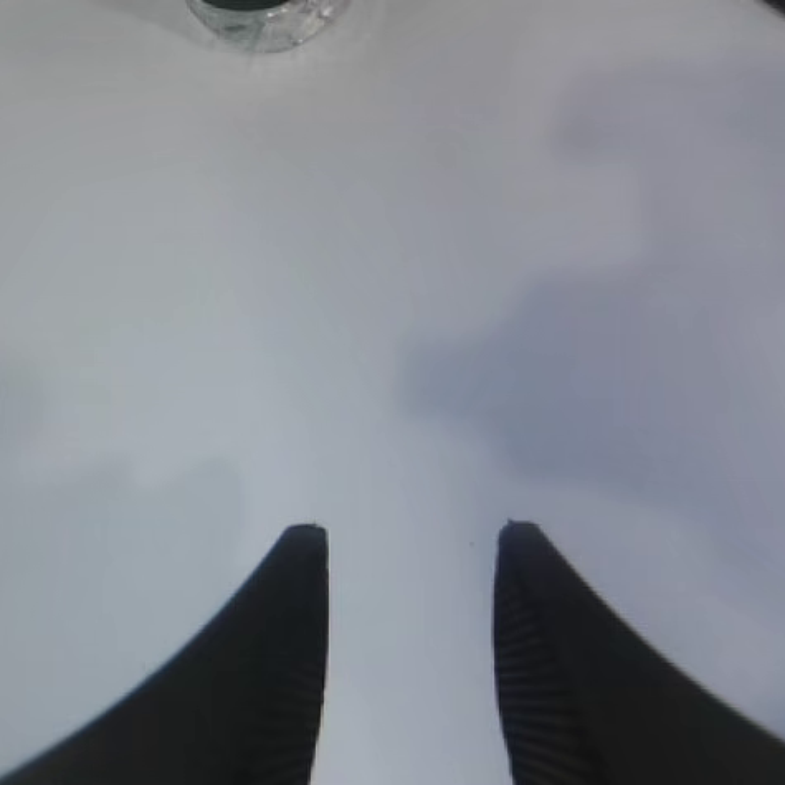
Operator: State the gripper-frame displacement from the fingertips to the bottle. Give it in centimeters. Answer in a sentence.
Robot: The fingertips need to go 5.1 cm left, 8.2 cm up and 20.2 cm forward.
